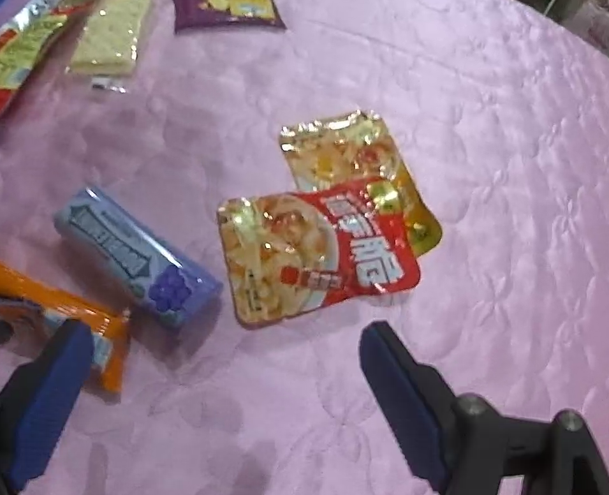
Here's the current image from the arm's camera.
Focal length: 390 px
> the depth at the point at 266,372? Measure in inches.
roughly 6.2 inches
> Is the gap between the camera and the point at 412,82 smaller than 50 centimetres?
yep
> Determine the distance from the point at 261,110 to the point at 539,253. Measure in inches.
roughly 7.4 inches
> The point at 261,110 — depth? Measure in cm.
roughly 20.6 centimetres
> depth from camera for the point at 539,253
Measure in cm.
roughly 21.1 centimetres
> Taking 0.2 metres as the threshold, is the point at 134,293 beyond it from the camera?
nope
